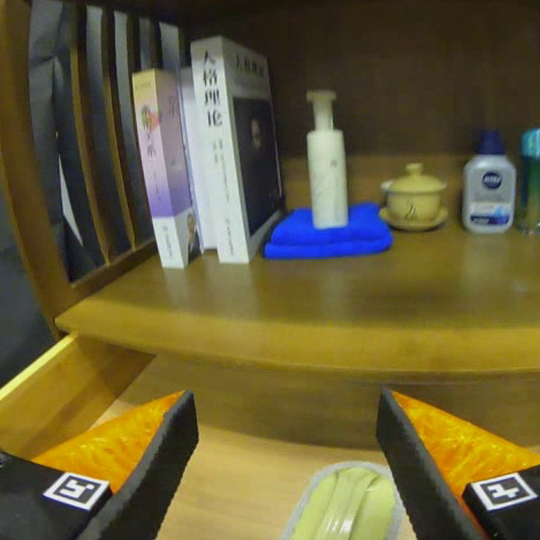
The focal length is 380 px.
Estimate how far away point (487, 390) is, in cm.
30.4
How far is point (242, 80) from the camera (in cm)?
37.0
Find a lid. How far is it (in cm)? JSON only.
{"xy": [412, 183], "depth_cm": 42.1}
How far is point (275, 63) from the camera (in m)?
0.477
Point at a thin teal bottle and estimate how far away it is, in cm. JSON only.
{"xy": [535, 145], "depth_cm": 35.8}
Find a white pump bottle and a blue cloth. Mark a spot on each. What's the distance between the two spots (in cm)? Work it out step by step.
White pump bottle: at (326, 139), depth ≈ 41.1 cm
Blue cloth: at (301, 241), depth ≈ 39.6 cm
Offset across the image ≈ 13.6 cm
Depth offset = 41.1 - 39.6 = 1.5 cm
Total distance = √(offset across the image² + depth offset²) = √(13.6² + 1.5²) = 13.7 cm
